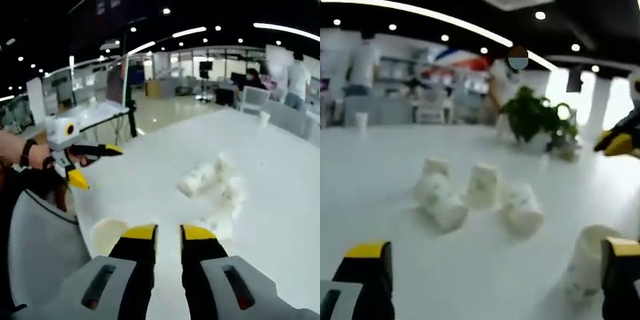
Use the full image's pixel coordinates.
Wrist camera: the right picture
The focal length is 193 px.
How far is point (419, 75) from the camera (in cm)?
444.0
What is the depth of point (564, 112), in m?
0.86
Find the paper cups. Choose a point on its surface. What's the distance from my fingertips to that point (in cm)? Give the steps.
Where the fingertips would meet: at (489, 235), depth ≈ 12.4 cm
Paper cups: at (472, 196), depth ≈ 38.9 cm
Forward = object depth − fingertip depth = 38.9 − 12.4 = 26.5 cm
Right of the fingertips ≈ -4.0 cm
Down from the fingertips ≈ 2.3 cm
Total distance = √(forward² + right² + down²) = √(26.5² + (-4.0)² + 2.3²) = 26.9 cm
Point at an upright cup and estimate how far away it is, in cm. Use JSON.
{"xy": [585, 264], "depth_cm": 16.4}
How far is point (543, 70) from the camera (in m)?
5.29
